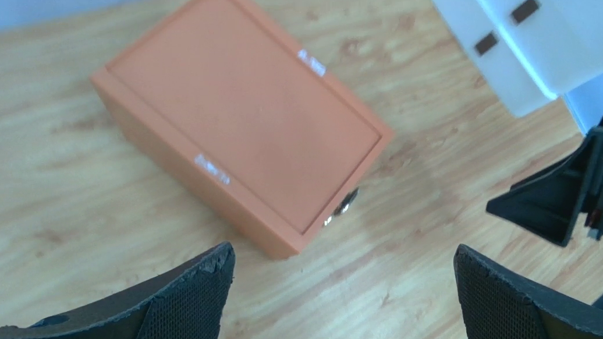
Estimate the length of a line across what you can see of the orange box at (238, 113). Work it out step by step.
True span ≈ 22.9 cm
Edges: (148, 32), (339, 205)
Span in pixels = √((339 - 148)² + (205 - 32)²) = 258 px
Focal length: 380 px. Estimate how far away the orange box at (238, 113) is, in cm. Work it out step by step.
Distance = focal length · true span / span in pixels = 380 · 22.9 / 258 = 33.7 cm
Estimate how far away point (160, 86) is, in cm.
32.7
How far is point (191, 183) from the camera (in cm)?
40.2
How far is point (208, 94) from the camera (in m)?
0.339
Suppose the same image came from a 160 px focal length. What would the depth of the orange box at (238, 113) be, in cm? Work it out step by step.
Distance = focal length · true span / span in pixels = 160 · 22.9 / 258 = 14.2 cm
